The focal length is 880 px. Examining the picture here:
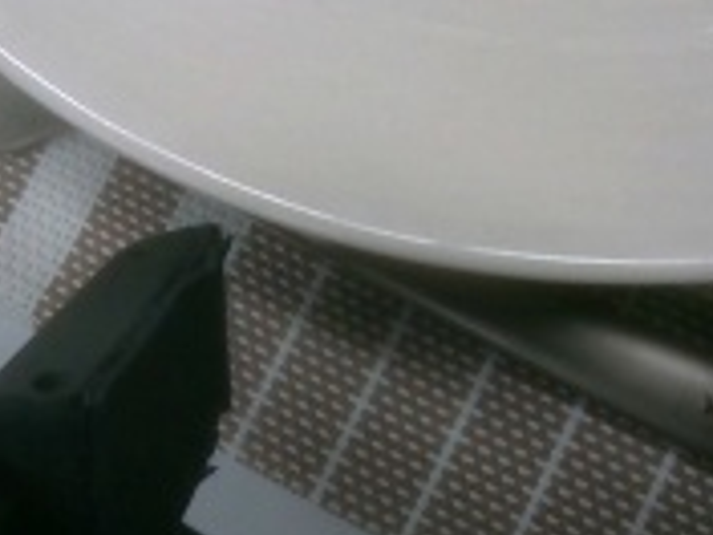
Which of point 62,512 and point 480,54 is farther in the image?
point 480,54

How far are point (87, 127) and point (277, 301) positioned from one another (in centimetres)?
4.2

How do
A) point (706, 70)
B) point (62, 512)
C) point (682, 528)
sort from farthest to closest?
point (682, 528)
point (706, 70)
point (62, 512)

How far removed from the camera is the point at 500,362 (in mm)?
116

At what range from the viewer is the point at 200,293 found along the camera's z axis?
3.40 inches

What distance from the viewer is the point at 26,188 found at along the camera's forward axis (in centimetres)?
13.3

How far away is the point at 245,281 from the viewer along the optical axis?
125 mm

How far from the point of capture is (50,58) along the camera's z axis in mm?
92

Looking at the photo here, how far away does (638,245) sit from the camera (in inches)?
3.11

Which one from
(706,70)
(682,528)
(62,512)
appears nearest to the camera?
(62,512)

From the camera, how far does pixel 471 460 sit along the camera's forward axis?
0.117m

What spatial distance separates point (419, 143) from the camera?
8.8 centimetres

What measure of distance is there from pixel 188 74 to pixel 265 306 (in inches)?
1.59

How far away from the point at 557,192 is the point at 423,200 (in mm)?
13

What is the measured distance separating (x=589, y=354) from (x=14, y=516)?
0.070 metres

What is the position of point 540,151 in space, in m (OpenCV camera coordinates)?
(0.019, -0.012, 0.087)

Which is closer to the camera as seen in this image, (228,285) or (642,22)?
(642,22)

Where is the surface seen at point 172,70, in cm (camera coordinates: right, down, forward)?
(-1.9, -2.1, 9.3)

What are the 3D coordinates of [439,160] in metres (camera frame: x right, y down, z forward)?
(0.008, -0.011, 0.087)

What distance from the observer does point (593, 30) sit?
9.5cm

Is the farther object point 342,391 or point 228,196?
point 342,391

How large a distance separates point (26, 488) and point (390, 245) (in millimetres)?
36

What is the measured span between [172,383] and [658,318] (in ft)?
0.206
